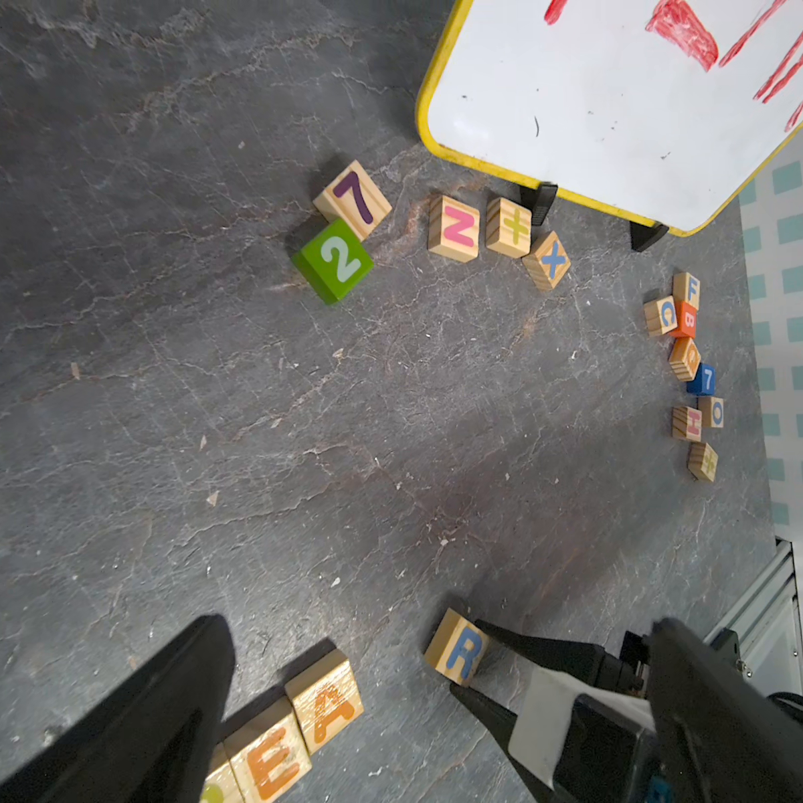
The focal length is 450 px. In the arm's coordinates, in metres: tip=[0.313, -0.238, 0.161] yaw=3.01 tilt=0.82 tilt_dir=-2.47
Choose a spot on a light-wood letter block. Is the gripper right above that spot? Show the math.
Light-wood letter block: at (267, 751)
Going straight down, the gripper lands at: (249, 526)
Error right in the image ≈ 0.007 m
Error up in the image ≈ -0.092 m
Image right, in the arm's axes = (cos(yaw), sin(yaw)) = (cos(3.01), sin(3.01)) = (-0.991, 0.131)
Image up, in the arm's axes = (-sin(yaw), cos(yaw)) = (-0.131, -0.991)
Move = error right × image right + error up × image up = 0.007 × (-0.991, 0.131) + (-0.092) × (-0.131, -0.991) = (0.005, 0.092) m
New position = tip + move = (0.313, -0.238) + (0.005, 0.092) = (0.318, -0.146) m
Length of the move = √(0.005² + 0.092²) = 0.092 m
Lined up (within 0.02 m)? 0.092 ≥ 0.02, so no
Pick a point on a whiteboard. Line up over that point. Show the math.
Whiteboard: at (584, 104)
Going straight down, the gripper lands at: (249, 526)
Error right in the image ≈ 0.169 m
Error up in the image ≈ 0.227 m
Image right, in the arm's axes = (cos(yaw), sin(yaw)) = (cos(3.01), sin(3.01)) = (-0.991, 0.131)
Image up, in the arm's axes = (-sin(yaw), cos(yaw)) = (-0.131, -0.991)
Move = error right × image right + error up × image up = 0.169 × (-0.991, 0.131) + 0.227 × (-0.131, -0.991) = (-0.197, -0.203) m
New position = tip + move = (0.313, -0.238) + (-0.197, -0.203) = (0.116, -0.441) m
Length of the move = √((-0.197)² + (-0.203)²) = 0.283 m
Lined up before the move (within 0.02 m)? 0.283 ≥ 0.02, so no
